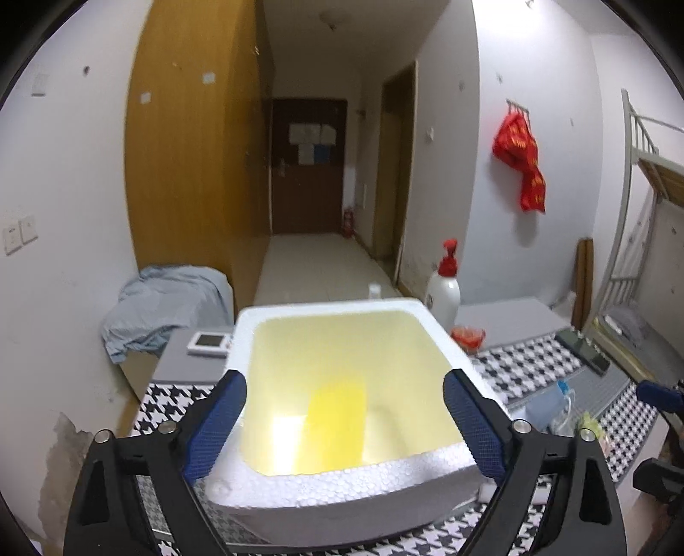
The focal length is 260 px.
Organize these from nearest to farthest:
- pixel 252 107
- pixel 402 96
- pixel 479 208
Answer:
1. pixel 479 208
2. pixel 252 107
3. pixel 402 96

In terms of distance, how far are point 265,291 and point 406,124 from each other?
6.364 feet

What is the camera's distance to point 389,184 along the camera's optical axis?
102.08 inches

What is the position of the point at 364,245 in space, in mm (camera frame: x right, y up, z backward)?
(254, 659, -3298)

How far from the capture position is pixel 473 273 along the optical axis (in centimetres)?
146.2

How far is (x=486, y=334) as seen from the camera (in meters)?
0.48

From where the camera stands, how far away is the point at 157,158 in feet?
3.02

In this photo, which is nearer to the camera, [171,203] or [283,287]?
[171,203]

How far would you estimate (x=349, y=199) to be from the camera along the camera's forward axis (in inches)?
145.92

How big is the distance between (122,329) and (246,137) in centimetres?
145.5

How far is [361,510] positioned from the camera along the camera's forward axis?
0.332 ft

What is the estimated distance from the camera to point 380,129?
2340 millimetres

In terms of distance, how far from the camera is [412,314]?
0.778 ft

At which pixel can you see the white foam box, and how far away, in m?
(342,479), 0.100 m

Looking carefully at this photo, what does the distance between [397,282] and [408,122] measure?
144.9 centimetres

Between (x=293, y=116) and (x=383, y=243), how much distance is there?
2211 mm

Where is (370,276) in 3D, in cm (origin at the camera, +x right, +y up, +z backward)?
(26.1, 20.8, -258.6)

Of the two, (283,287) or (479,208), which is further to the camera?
(283,287)

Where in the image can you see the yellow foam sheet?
(338, 421)
